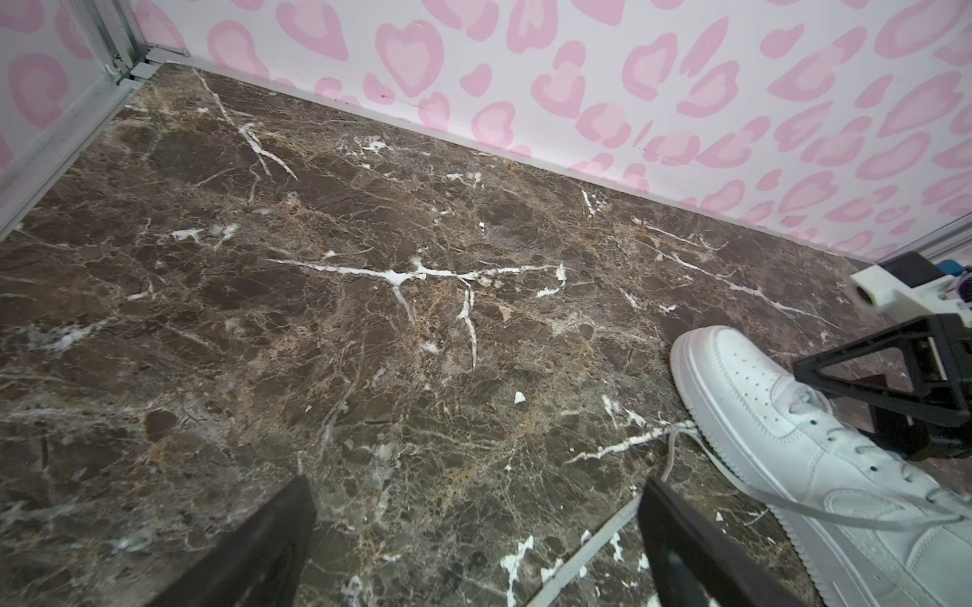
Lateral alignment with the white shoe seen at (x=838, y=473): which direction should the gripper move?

Right

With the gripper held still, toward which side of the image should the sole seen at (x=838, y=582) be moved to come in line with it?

Left

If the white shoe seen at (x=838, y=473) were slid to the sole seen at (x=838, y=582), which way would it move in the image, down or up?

Down

